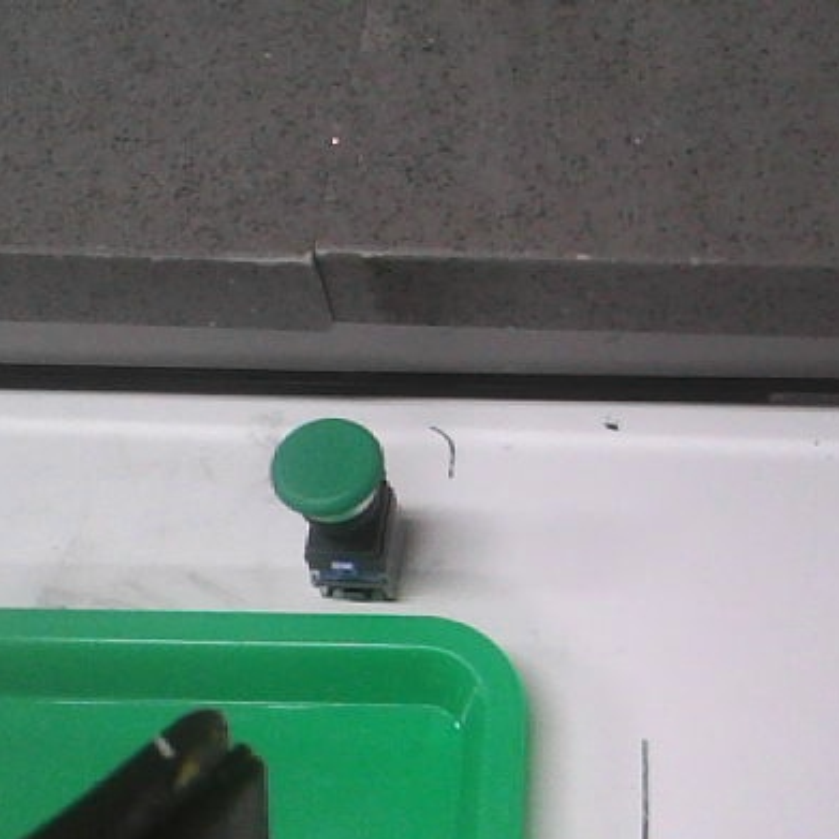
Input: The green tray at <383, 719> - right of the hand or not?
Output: No.
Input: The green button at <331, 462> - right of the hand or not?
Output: No.
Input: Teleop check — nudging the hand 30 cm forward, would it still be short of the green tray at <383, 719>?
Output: No.
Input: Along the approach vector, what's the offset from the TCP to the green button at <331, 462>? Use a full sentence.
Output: Along the gripper's pointing direction, the green button at <331, 462> lies ahead of the fingertips by 23.6 cm.
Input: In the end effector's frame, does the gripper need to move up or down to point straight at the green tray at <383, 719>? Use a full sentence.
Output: To aim directly at the green tray at <383, 719>, the end effector must shift, in its own frame, down.
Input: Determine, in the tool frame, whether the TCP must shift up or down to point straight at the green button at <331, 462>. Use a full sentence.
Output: To aim directly at the green button at <331, 462>, the end effector must shift, in its own frame, down.
